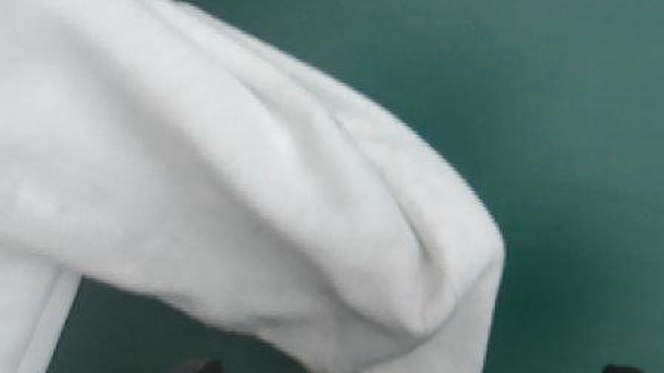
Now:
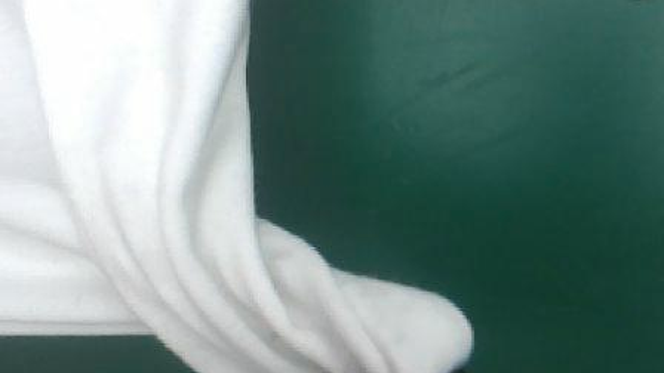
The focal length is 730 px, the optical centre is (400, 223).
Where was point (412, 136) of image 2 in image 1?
out of view
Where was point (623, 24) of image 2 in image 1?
out of view
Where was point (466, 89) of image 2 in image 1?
out of view
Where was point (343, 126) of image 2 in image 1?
out of view
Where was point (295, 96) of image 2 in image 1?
out of view
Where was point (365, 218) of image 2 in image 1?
out of view
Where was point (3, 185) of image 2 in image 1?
out of view
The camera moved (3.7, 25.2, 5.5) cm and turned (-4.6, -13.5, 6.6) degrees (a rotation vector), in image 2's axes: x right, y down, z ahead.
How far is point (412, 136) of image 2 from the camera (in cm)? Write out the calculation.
In image 1: out of view, so can't triangulate
Depth: about 16.8 cm
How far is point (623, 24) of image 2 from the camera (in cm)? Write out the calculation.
In image 1: out of view, so can't triangulate
Depth: about 15.1 cm
